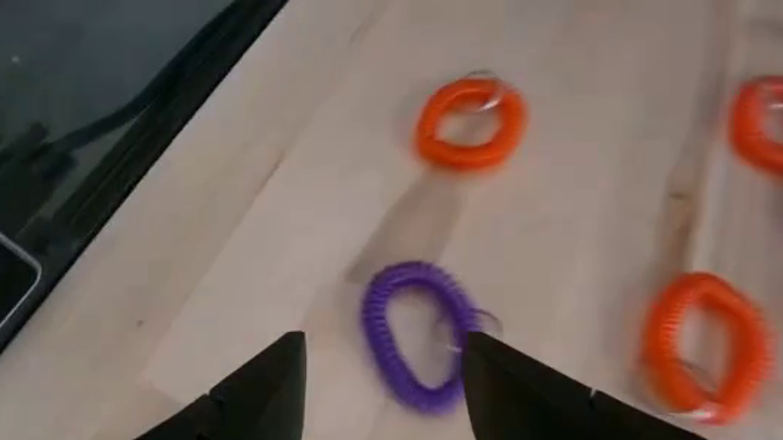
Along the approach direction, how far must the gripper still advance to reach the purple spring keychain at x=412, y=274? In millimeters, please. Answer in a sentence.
The forward offset of the purple spring keychain at x=412, y=274 from the gripper's fingertips along the gripper's pointing direction is 81 mm.
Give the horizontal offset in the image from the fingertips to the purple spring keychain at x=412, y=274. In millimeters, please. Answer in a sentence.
For the fingers to line up with the purple spring keychain at x=412, y=274, the hand should shift 16 mm right.
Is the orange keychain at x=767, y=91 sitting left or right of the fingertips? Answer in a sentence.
Relative to the gripper, the orange keychain at x=767, y=91 is on the right.
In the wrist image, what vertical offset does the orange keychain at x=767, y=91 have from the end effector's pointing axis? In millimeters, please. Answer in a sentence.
On the wrist cam picture, the orange keychain at x=767, y=91 is away from where the fingers aim, vertically, by 55 mm up.
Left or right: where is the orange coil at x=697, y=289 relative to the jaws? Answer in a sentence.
In the photo, the orange coil at x=697, y=289 is found to the right of the gripper.
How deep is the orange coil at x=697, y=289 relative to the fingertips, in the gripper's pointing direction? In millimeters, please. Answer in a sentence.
The remaining forward travel before the fingers are even with the orange coil at x=697, y=289 is 74 mm.
